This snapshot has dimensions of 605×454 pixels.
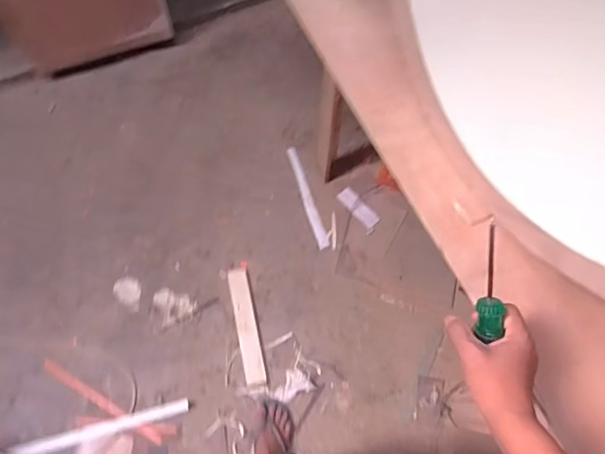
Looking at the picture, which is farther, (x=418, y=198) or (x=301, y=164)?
(x=301, y=164)

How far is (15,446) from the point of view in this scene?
129.6cm

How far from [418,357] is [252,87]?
1271 mm

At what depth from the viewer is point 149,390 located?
4.548 ft

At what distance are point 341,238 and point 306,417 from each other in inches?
23.81

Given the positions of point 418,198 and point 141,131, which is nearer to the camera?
point 418,198

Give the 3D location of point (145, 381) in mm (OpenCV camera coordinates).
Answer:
(-487, 479, 1400)

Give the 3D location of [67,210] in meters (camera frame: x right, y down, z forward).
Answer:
(-0.843, -0.058, 1.610)

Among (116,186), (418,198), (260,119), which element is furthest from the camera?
(260,119)

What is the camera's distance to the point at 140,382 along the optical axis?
139.8cm

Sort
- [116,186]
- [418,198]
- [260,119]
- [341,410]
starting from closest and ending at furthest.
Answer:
1. [418,198]
2. [341,410]
3. [116,186]
4. [260,119]

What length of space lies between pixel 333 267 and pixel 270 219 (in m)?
0.29

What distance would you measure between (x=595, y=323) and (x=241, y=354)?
3.375 ft

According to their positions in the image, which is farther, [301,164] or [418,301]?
[301,164]

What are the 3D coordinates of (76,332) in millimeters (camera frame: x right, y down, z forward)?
(-737, 344, 1466)

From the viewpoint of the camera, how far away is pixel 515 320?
51.6cm

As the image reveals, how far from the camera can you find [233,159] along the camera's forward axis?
1.77 m

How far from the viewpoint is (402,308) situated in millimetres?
1502

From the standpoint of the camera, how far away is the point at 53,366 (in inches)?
55.61

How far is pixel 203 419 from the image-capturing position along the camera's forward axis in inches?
53.04

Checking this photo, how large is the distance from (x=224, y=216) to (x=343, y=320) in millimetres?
567

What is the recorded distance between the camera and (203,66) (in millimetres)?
1965

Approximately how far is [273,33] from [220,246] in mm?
1076
